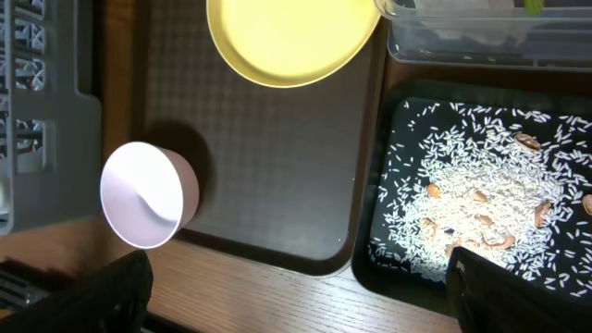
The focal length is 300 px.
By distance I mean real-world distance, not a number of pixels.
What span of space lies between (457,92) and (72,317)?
292mm

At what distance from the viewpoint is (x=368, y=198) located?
0.949ft

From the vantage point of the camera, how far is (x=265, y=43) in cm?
31.7

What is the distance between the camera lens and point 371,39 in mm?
282

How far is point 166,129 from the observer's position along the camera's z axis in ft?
1.214

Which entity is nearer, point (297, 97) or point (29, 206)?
point (297, 97)

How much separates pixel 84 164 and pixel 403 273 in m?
0.410

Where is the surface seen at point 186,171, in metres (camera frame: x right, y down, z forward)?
(-0.121, 0.007, 0.338)

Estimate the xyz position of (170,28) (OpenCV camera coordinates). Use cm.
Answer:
(-14.7, -16.4, 35.7)

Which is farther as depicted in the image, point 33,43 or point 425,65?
point 33,43

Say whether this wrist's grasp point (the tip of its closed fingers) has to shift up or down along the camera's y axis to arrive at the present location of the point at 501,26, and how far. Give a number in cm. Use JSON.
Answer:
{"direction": "up", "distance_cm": 12.4}

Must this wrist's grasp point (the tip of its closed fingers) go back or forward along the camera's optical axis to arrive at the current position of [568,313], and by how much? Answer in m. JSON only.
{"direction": "back", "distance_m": 0.037}

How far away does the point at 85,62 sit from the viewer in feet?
1.260

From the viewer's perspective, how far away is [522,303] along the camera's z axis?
65 millimetres

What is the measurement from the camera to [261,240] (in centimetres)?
33.6

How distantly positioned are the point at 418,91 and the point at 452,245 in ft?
0.471

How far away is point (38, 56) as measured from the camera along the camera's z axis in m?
0.336

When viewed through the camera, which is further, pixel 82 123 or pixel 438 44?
pixel 82 123

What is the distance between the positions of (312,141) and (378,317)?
7.36 inches

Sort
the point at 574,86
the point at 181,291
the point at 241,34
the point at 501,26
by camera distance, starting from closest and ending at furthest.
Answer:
the point at 501,26
the point at 574,86
the point at 241,34
the point at 181,291

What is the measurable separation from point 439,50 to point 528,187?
0.452ft

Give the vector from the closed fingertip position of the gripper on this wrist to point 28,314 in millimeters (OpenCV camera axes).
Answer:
(-52, -6, -36)

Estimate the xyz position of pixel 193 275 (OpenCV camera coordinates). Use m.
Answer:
(-0.124, 0.137, 0.373)

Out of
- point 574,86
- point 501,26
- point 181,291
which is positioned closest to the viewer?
point 501,26

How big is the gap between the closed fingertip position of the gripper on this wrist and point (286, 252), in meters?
0.240

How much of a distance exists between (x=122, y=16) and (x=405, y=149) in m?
0.383

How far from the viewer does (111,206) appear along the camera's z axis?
13.80 inches
